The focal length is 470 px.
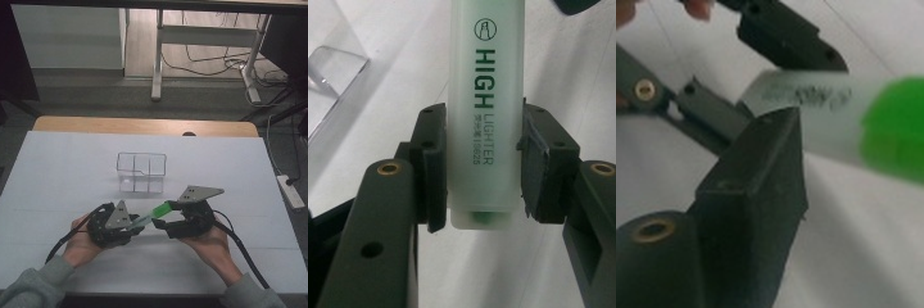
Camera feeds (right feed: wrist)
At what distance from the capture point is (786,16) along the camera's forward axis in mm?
148

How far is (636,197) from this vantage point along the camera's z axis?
0.238 meters

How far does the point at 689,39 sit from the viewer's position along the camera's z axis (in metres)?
0.296

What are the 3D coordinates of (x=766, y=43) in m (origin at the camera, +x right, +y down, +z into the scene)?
(-0.001, -0.035, 0.151)

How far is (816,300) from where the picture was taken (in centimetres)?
18.1

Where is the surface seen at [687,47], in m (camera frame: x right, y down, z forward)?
(-0.047, -0.063, 0.292)

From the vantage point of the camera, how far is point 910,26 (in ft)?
0.813

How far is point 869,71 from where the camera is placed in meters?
0.238

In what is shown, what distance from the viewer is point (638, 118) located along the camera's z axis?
0.268m

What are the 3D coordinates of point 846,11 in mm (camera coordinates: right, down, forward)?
(45, -85, 271)

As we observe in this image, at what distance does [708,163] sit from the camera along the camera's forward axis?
0.774 feet

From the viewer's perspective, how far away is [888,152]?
102 millimetres

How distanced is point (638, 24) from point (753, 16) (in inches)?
7.60
